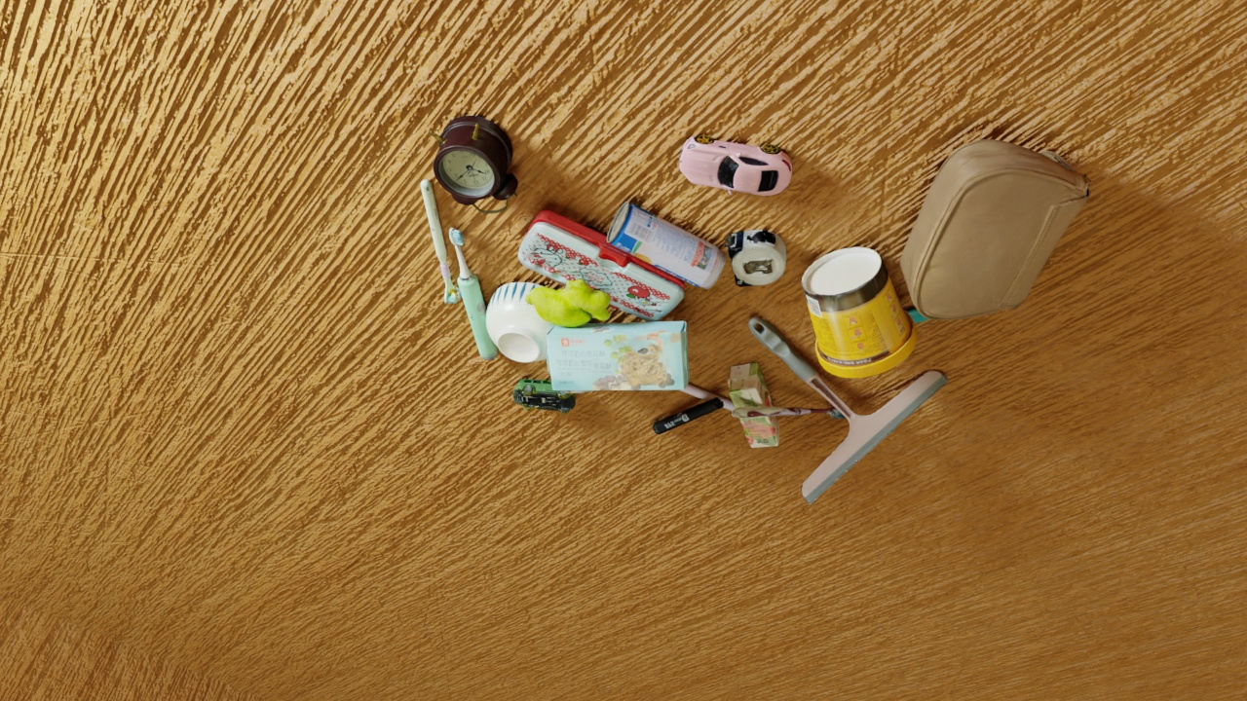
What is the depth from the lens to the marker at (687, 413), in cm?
128.0
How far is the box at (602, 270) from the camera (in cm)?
107.5
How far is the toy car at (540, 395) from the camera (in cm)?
129.2
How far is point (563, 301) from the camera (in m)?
1.075
